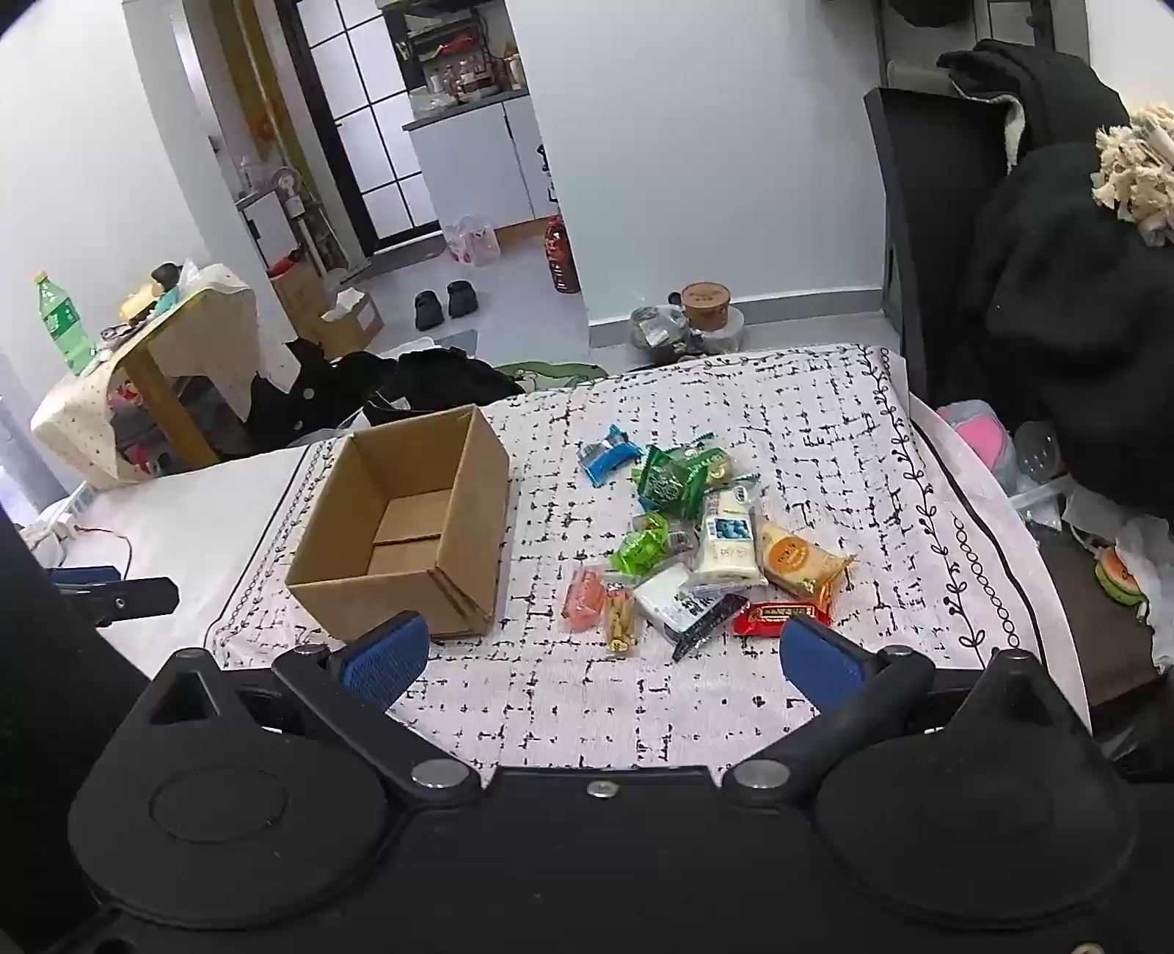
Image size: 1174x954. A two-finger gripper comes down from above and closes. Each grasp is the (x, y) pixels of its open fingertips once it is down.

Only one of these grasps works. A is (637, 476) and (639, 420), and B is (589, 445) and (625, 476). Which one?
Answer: B

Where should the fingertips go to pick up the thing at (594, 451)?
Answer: [[587, 481], [635, 435]]

